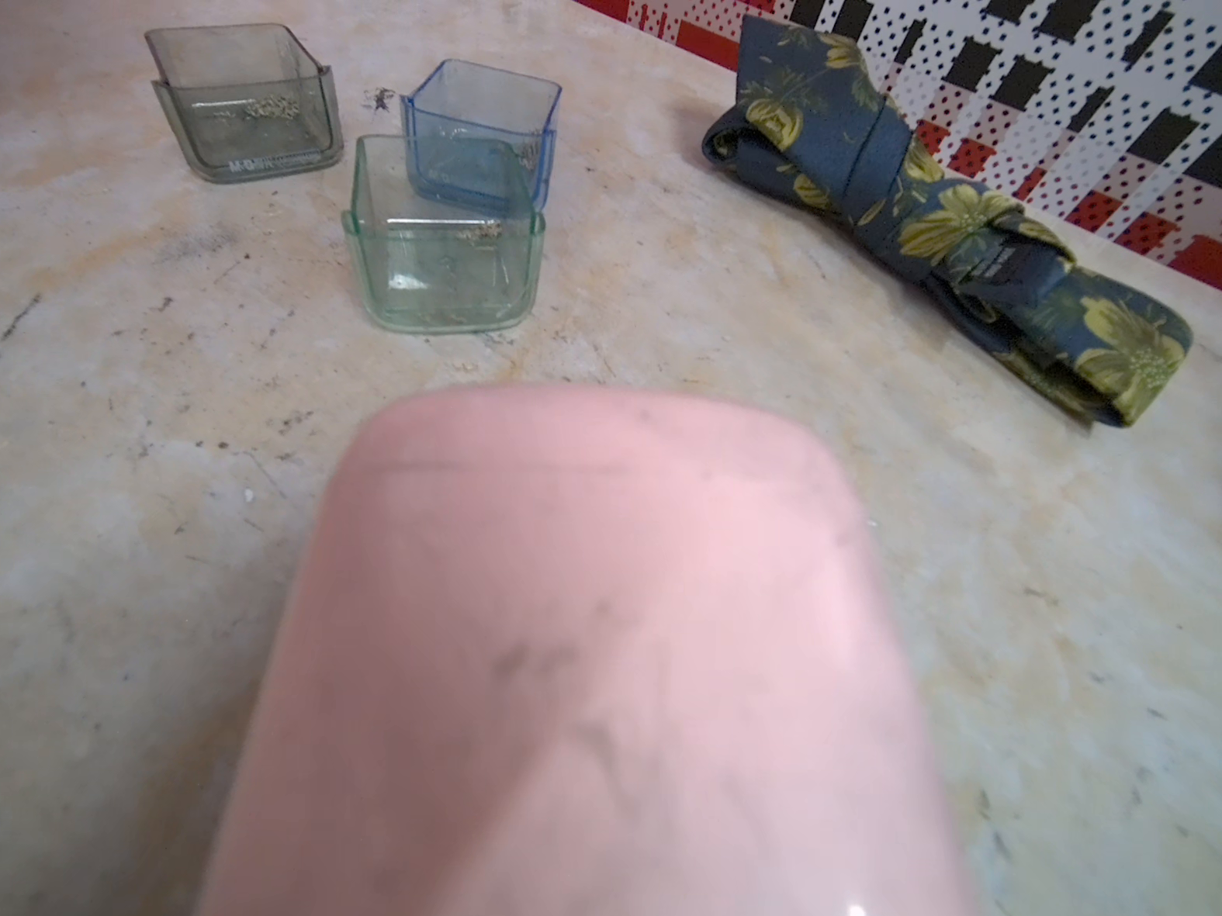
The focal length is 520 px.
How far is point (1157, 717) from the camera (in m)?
0.132
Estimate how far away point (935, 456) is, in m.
0.171
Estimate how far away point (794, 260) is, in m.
0.222
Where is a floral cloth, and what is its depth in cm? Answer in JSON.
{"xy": [815, 140], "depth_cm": 22.4}
